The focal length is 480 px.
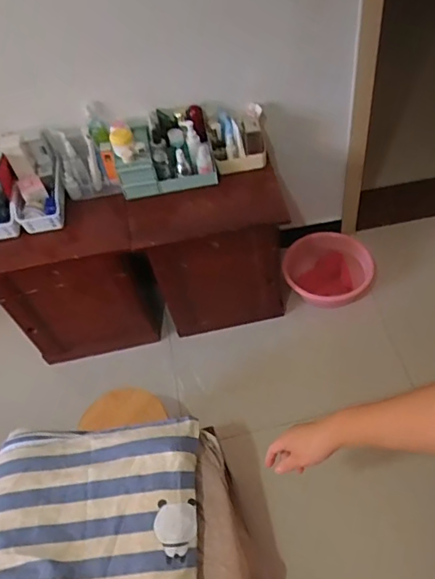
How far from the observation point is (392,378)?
1925 mm

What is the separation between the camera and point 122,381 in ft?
5.855

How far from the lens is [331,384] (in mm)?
1952

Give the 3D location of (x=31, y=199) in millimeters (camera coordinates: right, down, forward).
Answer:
(-490, -223, 1459)

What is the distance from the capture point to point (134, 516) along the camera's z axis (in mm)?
927

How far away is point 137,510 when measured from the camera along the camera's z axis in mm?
935

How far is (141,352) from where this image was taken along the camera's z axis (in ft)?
5.745

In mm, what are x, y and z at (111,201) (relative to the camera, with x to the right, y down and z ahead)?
(-300, -243, 1566)

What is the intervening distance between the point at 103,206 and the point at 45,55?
0.381 m

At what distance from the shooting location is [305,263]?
1772mm

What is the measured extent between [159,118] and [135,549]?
1.144m

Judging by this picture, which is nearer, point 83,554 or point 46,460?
point 83,554

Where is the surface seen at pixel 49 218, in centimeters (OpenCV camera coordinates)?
(-44.6, -17.4, 145.9)

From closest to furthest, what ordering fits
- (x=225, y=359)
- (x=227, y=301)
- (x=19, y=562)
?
(x=19, y=562), (x=227, y=301), (x=225, y=359)

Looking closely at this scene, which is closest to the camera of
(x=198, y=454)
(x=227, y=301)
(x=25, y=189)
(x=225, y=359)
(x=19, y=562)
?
(x=19, y=562)

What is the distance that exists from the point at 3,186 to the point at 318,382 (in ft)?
4.226

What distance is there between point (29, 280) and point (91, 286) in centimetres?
16.2

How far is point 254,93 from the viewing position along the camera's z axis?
1.500 meters

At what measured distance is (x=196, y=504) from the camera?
94.4 centimetres

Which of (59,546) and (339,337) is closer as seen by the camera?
(59,546)

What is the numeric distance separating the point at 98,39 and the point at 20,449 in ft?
3.358

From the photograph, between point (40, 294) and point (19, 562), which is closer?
point (19, 562)

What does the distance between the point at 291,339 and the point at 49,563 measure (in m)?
1.187
